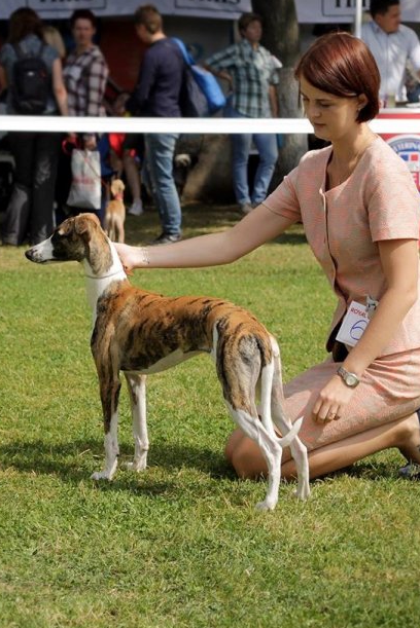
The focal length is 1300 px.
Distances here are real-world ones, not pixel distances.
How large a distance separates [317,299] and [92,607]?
5925 mm

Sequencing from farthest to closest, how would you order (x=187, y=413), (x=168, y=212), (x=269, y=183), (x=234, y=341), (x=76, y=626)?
(x=269, y=183) → (x=168, y=212) → (x=187, y=413) → (x=234, y=341) → (x=76, y=626)

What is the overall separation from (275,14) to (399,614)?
1255 cm

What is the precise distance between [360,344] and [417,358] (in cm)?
42

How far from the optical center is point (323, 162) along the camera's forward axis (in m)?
5.08

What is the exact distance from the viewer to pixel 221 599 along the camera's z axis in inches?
155

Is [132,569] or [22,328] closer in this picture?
[132,569]

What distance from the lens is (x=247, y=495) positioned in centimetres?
494

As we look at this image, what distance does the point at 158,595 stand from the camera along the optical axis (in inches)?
156

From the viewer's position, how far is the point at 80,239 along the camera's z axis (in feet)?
16.8

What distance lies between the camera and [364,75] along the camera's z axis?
4.63 m

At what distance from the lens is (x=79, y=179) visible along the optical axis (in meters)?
12.9

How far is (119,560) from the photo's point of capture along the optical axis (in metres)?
4.26

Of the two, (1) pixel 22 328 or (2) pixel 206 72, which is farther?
(2) pixel 206 72

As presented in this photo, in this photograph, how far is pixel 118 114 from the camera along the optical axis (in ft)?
49.7

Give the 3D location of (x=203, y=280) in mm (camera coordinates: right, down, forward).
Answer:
(-54, -274, 10535)

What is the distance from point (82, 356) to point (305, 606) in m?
3.98

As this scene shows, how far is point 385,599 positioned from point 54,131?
794cm

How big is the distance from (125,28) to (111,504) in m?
12.8

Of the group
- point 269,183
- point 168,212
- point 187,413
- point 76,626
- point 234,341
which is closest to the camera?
point 76,626

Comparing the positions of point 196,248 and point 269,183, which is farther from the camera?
point 269,183

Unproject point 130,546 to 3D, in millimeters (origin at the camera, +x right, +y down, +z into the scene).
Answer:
(-270, 787, 4401)

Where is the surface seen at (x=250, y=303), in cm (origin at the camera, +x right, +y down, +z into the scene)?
(30, -7, 946)
